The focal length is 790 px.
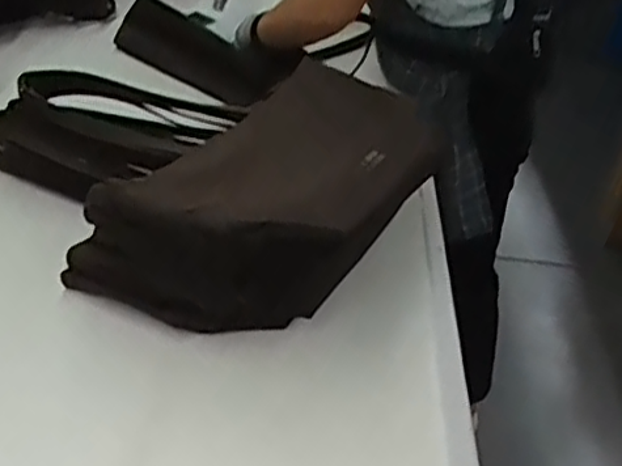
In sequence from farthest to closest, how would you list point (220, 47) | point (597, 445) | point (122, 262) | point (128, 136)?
point (597, 445) → point (220, 47) → point (128, 136) → point (122, 262)

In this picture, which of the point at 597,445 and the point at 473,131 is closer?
the point at 473,131

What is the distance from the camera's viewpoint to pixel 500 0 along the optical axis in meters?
1.075

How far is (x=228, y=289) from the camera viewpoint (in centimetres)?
68.5

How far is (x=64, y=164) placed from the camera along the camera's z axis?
855 millimetres

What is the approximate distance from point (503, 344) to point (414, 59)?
874mm

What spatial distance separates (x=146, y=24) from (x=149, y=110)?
1.036ft

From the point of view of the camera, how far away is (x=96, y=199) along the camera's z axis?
726mm

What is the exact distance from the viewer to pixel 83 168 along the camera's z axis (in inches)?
33.32

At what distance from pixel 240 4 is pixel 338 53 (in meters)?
0.676

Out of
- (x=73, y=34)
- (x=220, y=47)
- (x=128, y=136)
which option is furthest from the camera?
(x=73, y=34)

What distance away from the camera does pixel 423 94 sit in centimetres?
122.0

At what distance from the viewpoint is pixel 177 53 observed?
1.178 metres

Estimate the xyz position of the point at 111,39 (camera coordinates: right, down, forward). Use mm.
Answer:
(-328, -318, 1320)

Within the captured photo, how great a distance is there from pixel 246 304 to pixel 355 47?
2.274ft

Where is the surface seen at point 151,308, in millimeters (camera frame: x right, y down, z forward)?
(-148, 70, 741)

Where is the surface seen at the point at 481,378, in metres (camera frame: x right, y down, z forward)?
(0.327, 0.280, 1.511)

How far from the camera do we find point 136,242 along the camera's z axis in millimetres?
709

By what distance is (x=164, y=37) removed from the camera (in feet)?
3.910

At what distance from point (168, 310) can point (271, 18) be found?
0.552m

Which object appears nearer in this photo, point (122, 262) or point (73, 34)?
point (122, 262)

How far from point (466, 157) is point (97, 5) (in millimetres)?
665

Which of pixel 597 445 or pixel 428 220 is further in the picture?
pixel 597 445
